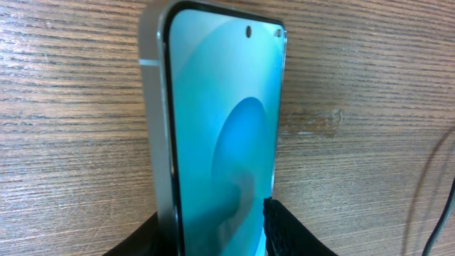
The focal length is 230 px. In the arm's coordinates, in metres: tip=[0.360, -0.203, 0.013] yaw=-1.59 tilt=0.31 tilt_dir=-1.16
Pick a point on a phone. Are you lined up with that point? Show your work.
Phone: at (212, 54)
Going straight down, the gripper lands at: (212, 179)
Gap right in the image ≈ -0.006 m
Gap up in the image ≈ 0.061 m
Image right, in the arm's axes = (cos(yaw), sin(yaw)) = (cos(-1.59), sin(-1.59)) = (-0.019, -1.000)
Image up, in the arm's axes = (-sin(yaw), cos(yaw)) = (1.000, -0.019)
Move = gap right × image right + gap up × image up = -0.006 × (-0.019, -1.000) + 0.061 × (1.000, -0.019) = (0.061, 0.005) m
Target = tip + move = (0.360, -0.203) + (0.061, 0.005) = (0.421, -0.198) m
Distance to move = √(0.061² + 0.005²) = 0.061 m
Lined up (within 0.02 m)? 0.061 ≥ 0.02, so no
